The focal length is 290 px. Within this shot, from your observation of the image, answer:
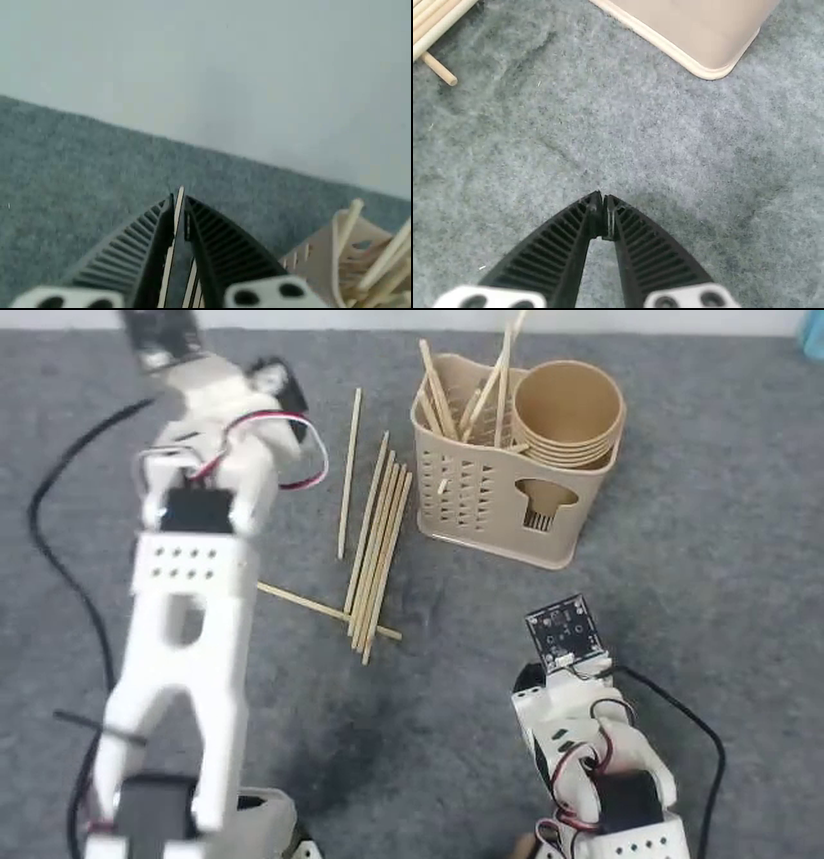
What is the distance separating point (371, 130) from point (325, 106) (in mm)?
83

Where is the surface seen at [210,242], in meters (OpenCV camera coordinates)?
(0.002, 0.029, 0.095)

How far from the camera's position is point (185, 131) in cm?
43.1

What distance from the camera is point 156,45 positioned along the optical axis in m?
0.342

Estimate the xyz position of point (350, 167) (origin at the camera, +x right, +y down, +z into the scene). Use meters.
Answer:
(0.233, 0.020, 0.463)

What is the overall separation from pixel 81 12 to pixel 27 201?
0.690 ft

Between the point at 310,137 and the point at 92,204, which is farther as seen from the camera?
the point at 310,137

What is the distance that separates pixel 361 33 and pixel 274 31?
0.301 ft

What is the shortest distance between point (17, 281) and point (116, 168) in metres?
0.153

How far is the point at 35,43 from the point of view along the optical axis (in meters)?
0.349

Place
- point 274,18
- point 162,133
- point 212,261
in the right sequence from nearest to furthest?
point 212,261 < point 274,18 < point 162,133

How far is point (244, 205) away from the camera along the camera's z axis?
0.380 meters

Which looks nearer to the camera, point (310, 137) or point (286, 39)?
point (286, 39)

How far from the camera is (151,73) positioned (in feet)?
1.213

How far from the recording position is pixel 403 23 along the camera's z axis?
0.976 feet

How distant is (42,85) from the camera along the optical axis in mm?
387

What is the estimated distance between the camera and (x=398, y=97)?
364 mm

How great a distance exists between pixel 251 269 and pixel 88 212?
0.269 m

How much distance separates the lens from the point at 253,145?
441 mm

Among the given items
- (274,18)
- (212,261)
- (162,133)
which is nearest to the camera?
(212,261)

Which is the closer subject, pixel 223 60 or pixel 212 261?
pixel 212 261

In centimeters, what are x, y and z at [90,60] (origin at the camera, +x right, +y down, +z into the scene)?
(-14.1, -11.7, 36.2)

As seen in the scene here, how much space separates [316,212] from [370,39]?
22.8 cm
